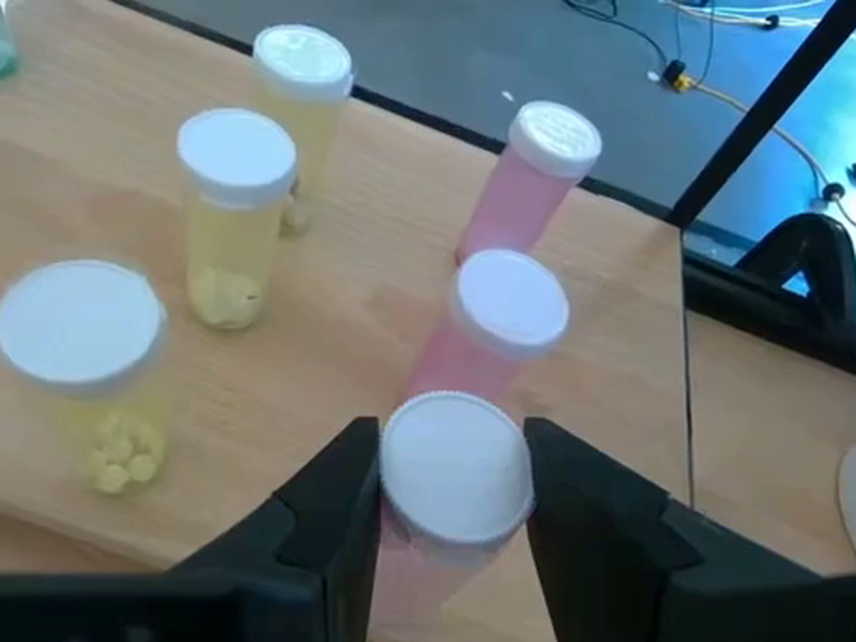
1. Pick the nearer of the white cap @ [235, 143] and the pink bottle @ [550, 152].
white cap
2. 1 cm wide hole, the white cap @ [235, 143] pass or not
No
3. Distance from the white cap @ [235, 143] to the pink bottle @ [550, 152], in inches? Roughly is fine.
4
